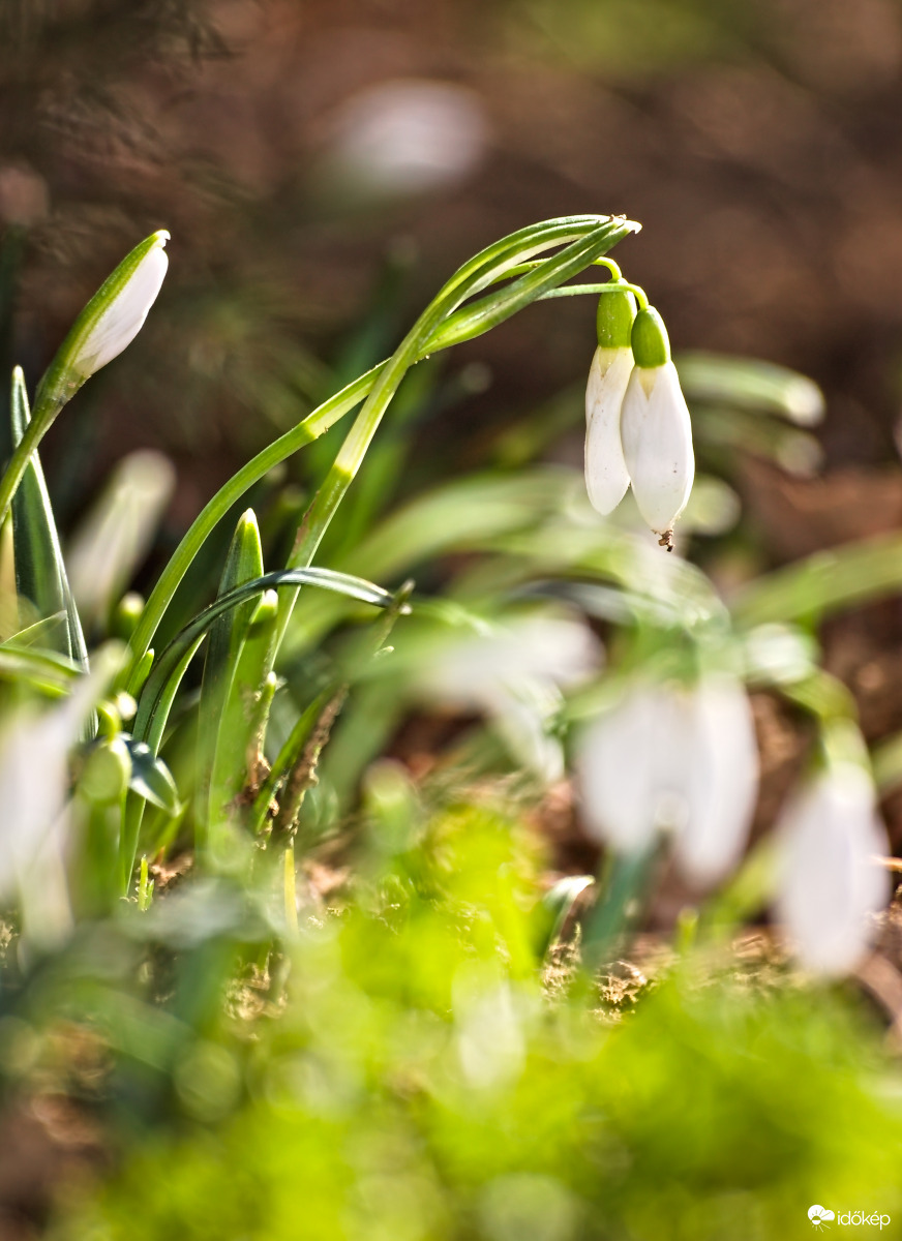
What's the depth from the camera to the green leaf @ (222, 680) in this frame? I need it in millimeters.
189mm.
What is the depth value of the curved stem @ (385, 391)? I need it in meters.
0.178m.
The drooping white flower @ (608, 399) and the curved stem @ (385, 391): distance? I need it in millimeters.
24mm.
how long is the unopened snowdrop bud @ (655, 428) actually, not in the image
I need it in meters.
0.025m.
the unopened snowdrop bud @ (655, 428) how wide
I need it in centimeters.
0.7cm.
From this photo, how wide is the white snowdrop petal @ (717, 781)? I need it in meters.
0.008m.
